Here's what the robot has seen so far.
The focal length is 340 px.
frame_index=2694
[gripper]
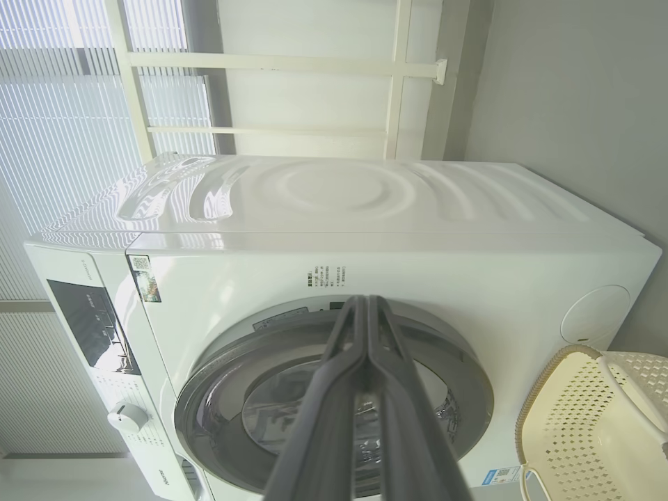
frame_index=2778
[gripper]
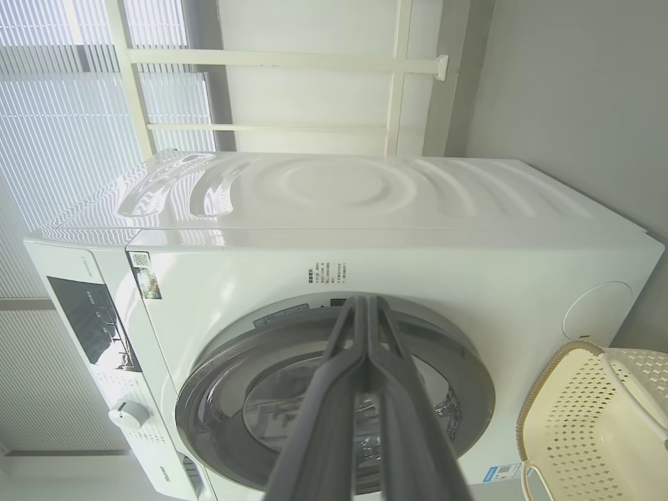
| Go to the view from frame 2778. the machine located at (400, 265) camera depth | 42.0 cm |
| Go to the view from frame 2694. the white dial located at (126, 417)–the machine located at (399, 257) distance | 48.1 cm |
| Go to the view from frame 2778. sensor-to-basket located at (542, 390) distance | 52.1 cm |
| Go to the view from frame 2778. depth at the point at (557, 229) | 45.9 cm |
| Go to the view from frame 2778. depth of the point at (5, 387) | 189.9 cm |
